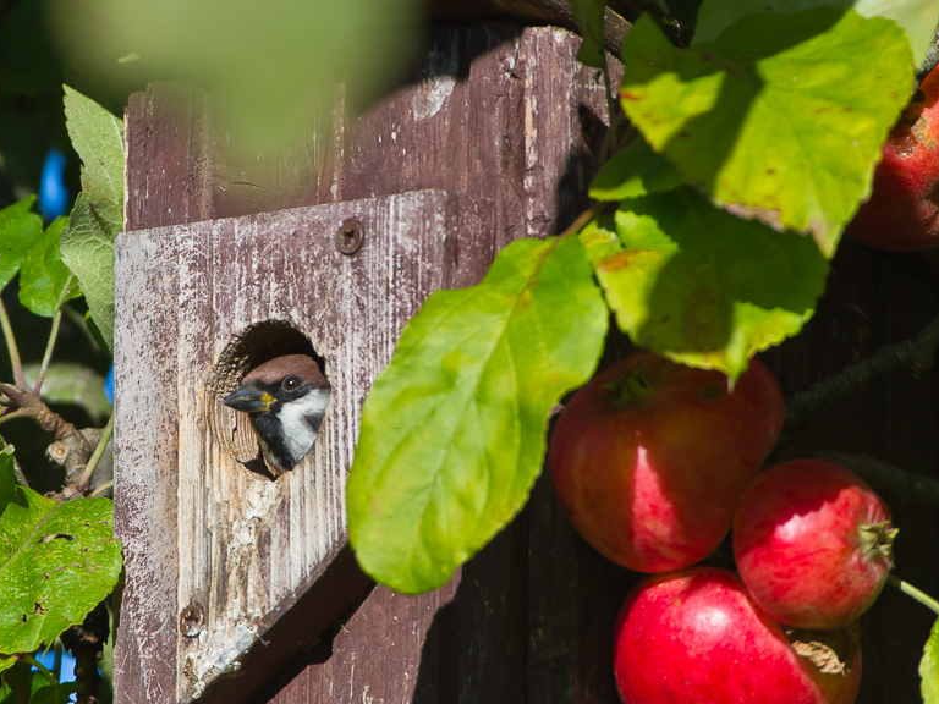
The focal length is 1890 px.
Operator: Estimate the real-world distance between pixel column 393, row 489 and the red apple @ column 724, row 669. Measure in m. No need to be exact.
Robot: 0.10 meters.
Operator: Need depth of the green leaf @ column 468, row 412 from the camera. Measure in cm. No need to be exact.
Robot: 39 centimeters.
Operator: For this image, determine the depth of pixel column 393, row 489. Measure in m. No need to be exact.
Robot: 0.39 meters.
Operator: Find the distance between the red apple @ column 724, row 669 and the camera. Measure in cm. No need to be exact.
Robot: 44 centimeters.
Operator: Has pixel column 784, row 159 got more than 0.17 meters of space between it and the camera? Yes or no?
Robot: Yes.
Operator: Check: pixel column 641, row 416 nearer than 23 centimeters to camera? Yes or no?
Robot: No.
